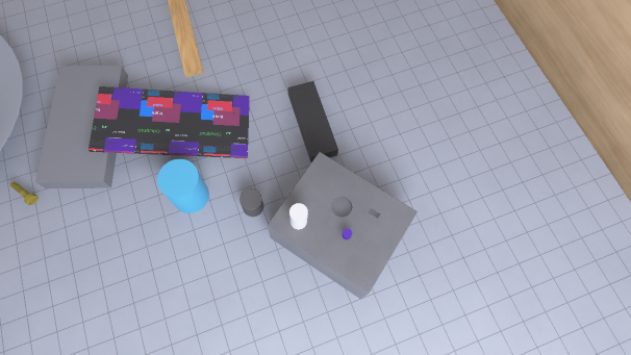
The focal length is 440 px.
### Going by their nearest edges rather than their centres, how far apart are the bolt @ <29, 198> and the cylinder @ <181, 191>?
Roughly 5.1 in.

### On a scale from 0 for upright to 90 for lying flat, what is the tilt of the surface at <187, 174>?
Roughly 90 degrees.

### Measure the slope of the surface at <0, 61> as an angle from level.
Roughly 24 degrees.

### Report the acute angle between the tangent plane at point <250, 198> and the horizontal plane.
Roughly 0 degrees.

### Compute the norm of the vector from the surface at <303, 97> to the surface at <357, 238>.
Roughly 6.5 in.

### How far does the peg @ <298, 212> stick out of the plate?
Roughly 1.1 in.

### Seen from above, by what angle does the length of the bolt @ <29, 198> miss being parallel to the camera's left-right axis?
Roughly 35 degrees.

